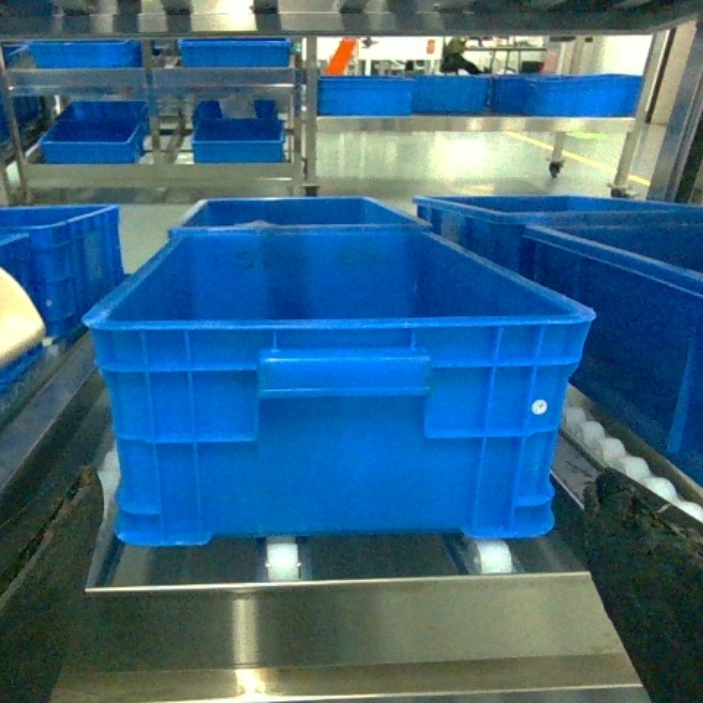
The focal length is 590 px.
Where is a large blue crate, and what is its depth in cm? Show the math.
Position in the image: (324, 380)
Opposite edges: (109, 388), (567, 378)
Apparent span = sqrt((567 - 109)^2 + (388 - 378)^2) = 458 px
Real span: about 28.8 cm
Depth = focal length * real span / apparent span = 590 * 28.8 / 458 = 37.1 cm
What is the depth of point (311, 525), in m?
0.403
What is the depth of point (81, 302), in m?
0.916
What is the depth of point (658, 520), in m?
0.087
